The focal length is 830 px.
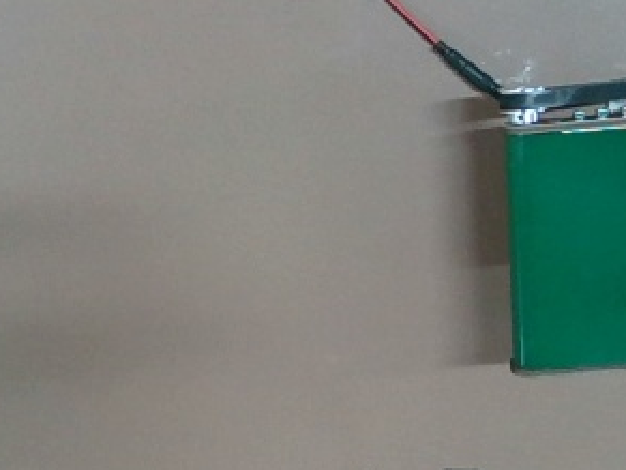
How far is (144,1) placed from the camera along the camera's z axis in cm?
53.8

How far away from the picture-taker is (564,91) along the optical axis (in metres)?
0.506

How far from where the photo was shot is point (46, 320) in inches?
23.04

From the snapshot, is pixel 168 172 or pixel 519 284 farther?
pixel 168 172

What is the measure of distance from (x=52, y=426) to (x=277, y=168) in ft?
0.823

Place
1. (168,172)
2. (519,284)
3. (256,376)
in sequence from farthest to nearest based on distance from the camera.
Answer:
1. (256,376)
2. (168,172)
3. (519,284)

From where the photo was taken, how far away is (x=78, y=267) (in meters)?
0.577

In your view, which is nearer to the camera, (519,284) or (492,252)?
(519,284)

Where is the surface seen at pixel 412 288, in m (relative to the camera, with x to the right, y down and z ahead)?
(0.069, 0.037, 0.592)

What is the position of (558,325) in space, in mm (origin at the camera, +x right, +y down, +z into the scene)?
(150, 55, 528)

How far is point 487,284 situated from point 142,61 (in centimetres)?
28.4

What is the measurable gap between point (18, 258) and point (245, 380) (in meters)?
0.183

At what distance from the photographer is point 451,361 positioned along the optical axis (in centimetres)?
60.6

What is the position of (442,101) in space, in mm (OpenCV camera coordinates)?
(87, -90, 563)

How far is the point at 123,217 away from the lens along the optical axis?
57.1cm

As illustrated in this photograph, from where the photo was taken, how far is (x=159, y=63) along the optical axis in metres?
0.548

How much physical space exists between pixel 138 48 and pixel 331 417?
0.966 feet

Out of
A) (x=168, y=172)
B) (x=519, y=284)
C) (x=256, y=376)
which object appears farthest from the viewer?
(x=256, y=376)

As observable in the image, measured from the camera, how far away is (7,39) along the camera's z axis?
539 millimetres

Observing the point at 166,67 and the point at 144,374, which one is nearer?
the point at 166,67

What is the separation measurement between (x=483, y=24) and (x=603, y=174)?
0.418ft

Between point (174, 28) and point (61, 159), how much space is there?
11.9 cm

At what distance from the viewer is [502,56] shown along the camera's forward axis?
1.831 ft
